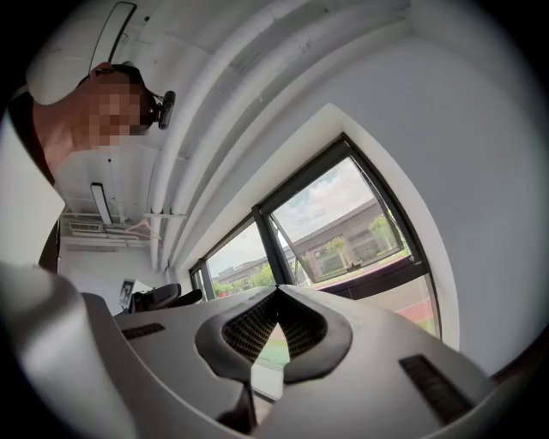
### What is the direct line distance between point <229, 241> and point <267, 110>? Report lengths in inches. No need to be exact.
52 inches

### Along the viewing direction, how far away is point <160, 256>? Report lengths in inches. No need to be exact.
74 inches

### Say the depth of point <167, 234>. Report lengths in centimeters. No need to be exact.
132 centimeters

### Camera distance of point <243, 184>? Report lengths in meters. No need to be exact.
0.82 meters

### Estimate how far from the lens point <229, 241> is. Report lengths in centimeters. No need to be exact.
148 centimeters

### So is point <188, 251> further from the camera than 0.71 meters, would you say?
Yep

